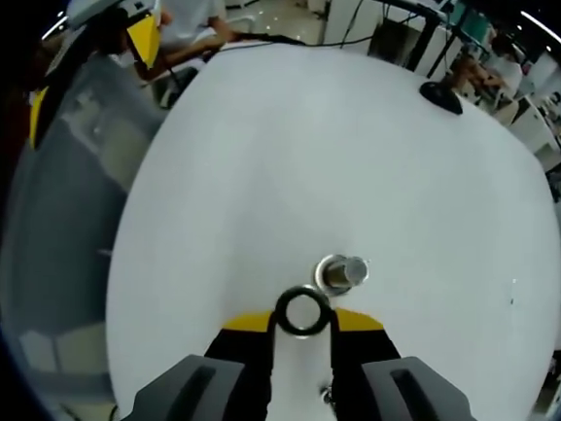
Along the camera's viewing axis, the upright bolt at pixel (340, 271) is 0.120m out.
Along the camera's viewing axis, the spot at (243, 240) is 0.187m out.
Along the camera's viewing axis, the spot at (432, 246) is 0.180m out.
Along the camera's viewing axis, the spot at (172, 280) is 0.174m out.
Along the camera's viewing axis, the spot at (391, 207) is 0.197m out.
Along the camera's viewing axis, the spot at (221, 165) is 0.216m out.
